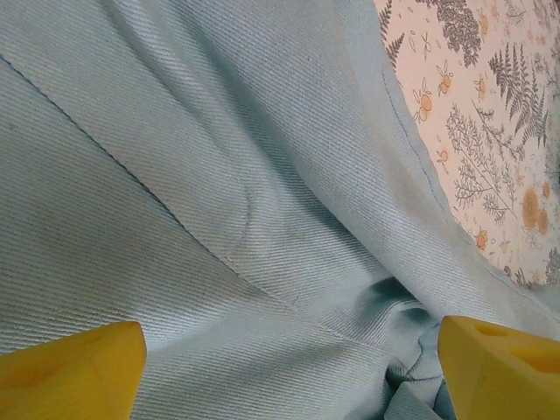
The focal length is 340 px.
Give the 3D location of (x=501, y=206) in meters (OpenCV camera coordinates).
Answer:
(0.205, -0.003, 0.316)

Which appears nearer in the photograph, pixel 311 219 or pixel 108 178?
pixel 108 178

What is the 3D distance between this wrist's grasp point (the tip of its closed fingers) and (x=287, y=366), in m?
0.069

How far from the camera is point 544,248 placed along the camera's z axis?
38.5cm

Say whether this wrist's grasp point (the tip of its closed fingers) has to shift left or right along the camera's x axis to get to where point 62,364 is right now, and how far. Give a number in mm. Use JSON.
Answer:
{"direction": "left", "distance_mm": 48}

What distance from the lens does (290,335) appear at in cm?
16.0

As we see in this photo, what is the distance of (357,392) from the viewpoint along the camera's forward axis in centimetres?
17.0

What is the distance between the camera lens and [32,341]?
0.102 metres

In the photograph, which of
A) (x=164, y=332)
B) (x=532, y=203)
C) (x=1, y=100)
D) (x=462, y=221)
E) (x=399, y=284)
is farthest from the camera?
(x=532, y=203)

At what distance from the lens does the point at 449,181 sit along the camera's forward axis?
259 millimetres

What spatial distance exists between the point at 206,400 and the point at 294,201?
93mm

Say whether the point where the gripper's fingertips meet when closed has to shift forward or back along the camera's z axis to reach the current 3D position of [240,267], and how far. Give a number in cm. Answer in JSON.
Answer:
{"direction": "forward", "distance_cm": 5.3}

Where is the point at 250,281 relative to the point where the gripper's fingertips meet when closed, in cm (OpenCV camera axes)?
(-1.6, -0.4, 5.4)

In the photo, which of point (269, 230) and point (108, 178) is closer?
point (108, 178)

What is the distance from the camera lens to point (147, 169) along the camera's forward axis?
0.127 m

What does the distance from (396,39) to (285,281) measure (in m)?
0.175

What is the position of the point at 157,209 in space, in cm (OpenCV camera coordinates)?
(-4.8, 0.0, 13.0)

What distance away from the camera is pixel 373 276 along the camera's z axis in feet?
0.612

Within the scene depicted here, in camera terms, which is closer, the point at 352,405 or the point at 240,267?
the point at 240,267

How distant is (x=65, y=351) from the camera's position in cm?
7.4

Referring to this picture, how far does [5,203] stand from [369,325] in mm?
161

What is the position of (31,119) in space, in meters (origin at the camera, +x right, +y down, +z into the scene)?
(-0.080, -0.029, 0.107)

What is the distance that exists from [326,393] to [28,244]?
5.36 inches

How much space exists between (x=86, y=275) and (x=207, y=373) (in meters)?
0.062

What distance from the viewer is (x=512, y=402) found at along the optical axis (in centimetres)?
6.4

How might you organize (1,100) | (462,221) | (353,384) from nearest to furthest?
(1,100) < (353,384) < (462,221)

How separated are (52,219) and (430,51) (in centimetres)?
25.7
